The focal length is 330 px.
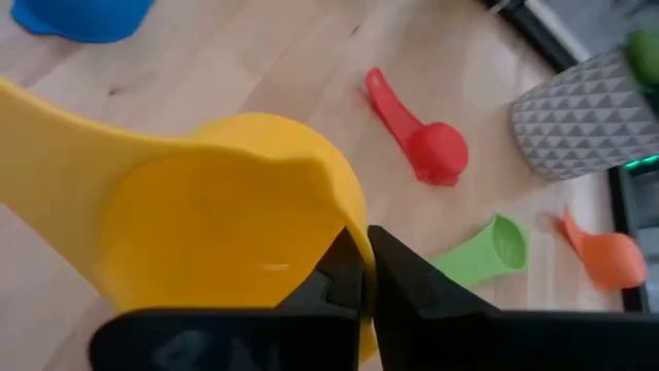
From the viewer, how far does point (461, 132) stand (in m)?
0.379

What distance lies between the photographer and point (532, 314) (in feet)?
0.117

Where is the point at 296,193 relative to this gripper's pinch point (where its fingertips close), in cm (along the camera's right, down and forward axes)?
(-2.3, -1.6, 1.0)

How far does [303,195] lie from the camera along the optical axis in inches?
4.70

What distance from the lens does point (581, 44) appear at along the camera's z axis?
0.601 metres

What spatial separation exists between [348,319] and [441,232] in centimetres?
29.1

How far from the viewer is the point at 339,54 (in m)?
0.316

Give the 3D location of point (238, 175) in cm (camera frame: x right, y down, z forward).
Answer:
(-3.2, -0.3, 11.7)

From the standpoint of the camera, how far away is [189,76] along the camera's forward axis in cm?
22.9

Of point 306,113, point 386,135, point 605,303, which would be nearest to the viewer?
point 306,113

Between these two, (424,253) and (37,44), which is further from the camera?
(424,253)

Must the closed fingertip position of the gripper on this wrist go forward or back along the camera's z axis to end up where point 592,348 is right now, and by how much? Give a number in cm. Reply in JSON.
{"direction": "back", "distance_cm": 7.4}

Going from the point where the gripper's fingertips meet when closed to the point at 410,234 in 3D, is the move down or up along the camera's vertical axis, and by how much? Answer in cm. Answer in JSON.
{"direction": "down", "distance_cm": 2.3}

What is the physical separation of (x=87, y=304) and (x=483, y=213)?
1.109 feet

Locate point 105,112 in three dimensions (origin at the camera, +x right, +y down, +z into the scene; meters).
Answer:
(-0.131, -0.042, 0.193)

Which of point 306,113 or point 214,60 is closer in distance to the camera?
point 214,60

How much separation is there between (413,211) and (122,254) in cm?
24.1

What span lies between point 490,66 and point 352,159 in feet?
1.039

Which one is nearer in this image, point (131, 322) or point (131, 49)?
point (131, 322)

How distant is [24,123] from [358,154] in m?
0.234

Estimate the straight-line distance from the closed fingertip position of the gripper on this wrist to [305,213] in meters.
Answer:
0.025

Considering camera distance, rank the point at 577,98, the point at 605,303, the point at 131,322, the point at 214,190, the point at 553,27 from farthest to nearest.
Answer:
the point at 553,27
the point at 605,303
the point at 577,98
the point at 214,190
the point at 131,322

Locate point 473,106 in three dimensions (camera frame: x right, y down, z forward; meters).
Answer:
(0.176, -0.097, 0.411)

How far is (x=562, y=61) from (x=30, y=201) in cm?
69.6

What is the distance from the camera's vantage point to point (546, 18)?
0.576 metres

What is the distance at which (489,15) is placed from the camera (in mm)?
523

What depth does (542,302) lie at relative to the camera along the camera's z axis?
1.156 ft
